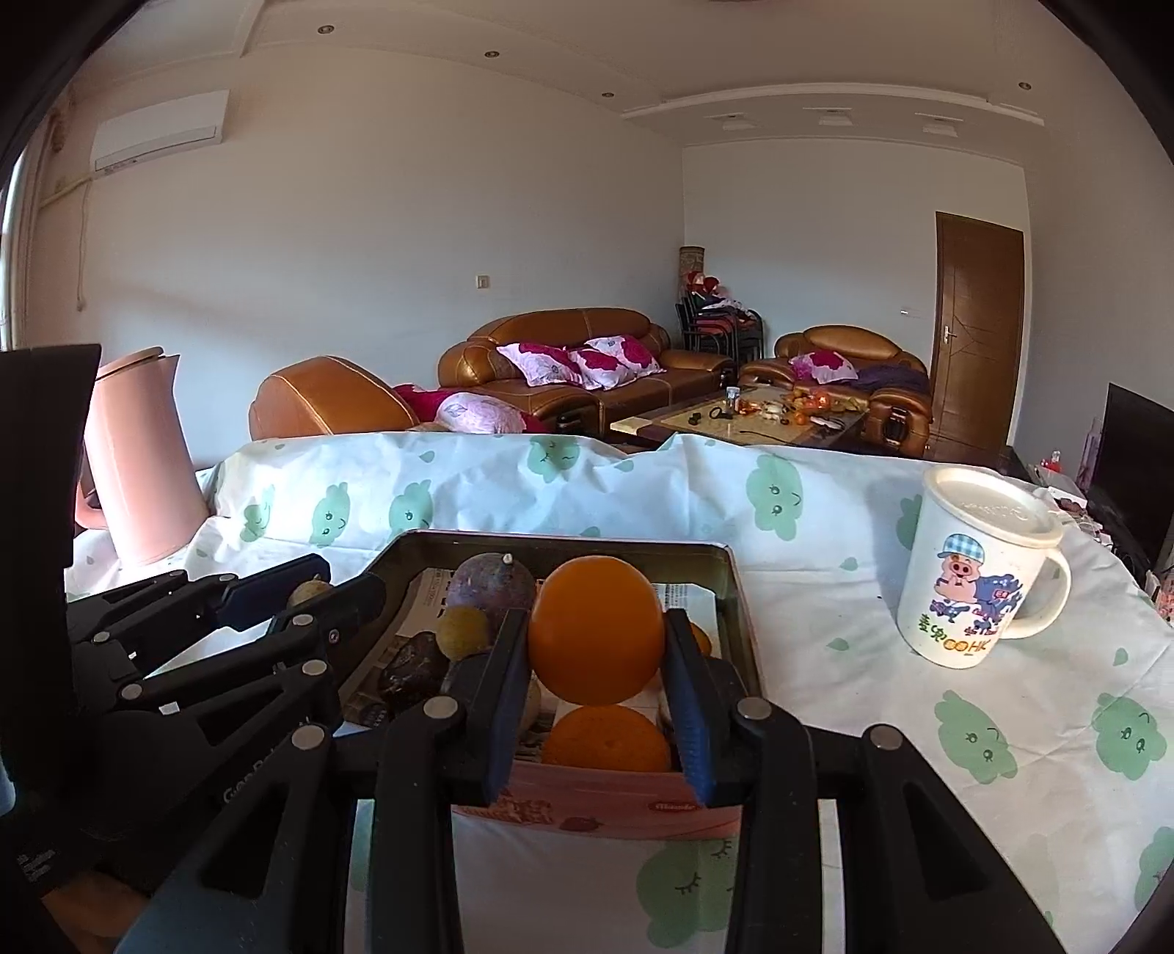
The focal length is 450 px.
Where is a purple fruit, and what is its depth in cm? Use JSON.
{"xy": [495, 584], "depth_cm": 22.2}
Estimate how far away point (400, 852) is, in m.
0.043
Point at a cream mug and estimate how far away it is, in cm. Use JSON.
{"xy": [976, 588], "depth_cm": 16.7}
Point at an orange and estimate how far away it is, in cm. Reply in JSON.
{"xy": [596, 624], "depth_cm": 10.4}
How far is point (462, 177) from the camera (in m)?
2.283
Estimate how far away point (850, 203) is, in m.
2.961
